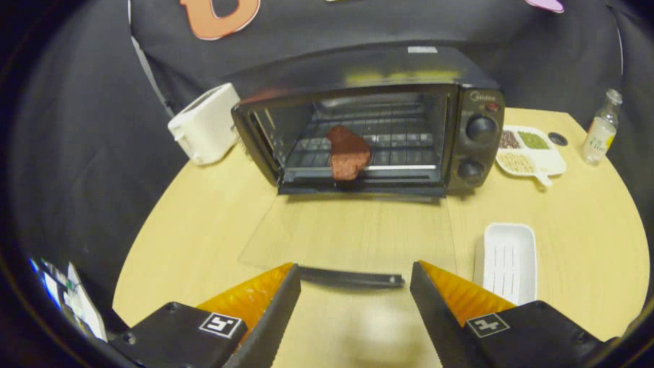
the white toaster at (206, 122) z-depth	0.495 m
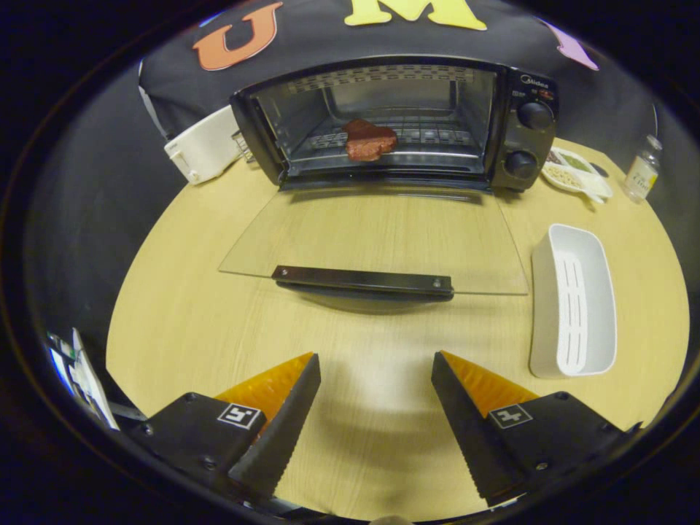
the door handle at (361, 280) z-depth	0.168 m
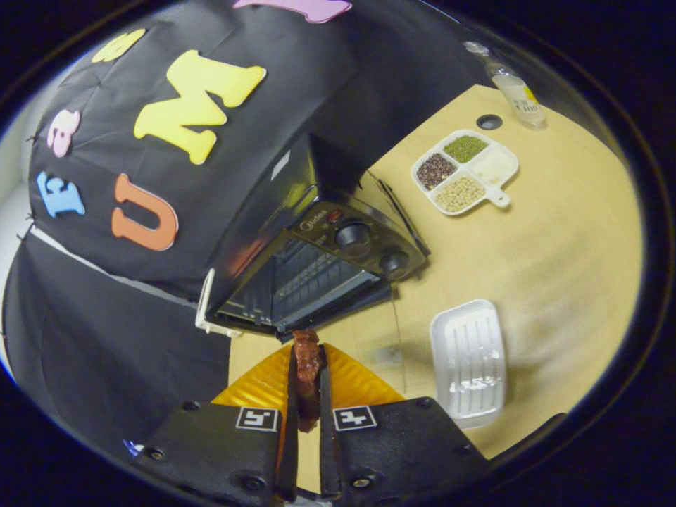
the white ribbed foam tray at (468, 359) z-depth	0.191 m
